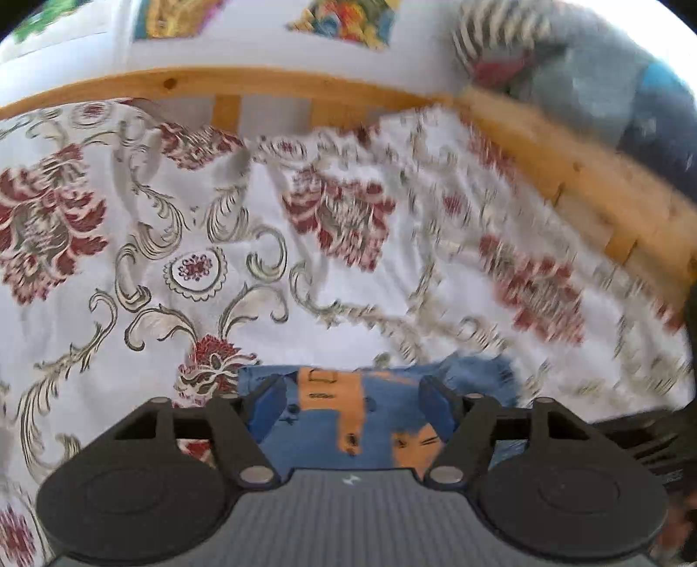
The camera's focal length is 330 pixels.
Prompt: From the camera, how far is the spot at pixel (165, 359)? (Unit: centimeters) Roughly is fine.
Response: 23 cm

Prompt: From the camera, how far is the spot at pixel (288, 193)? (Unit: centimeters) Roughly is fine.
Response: 40 cm

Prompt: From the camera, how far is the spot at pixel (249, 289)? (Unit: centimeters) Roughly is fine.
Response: 29 cm

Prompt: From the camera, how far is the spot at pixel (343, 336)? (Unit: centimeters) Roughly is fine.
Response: 30 cm

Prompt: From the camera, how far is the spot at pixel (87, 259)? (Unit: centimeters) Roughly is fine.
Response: 23 cm

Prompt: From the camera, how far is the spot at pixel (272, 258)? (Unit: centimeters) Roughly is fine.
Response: 32 cm

